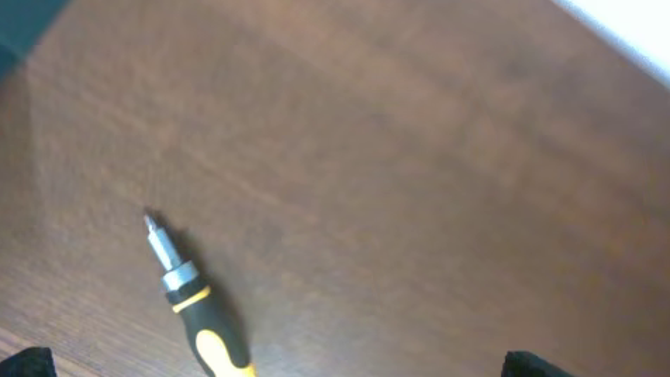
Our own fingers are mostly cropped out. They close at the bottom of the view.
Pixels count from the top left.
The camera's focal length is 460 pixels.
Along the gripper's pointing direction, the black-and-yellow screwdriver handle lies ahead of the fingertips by 138 mm.
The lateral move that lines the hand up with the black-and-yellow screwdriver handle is 37 mm to the left.
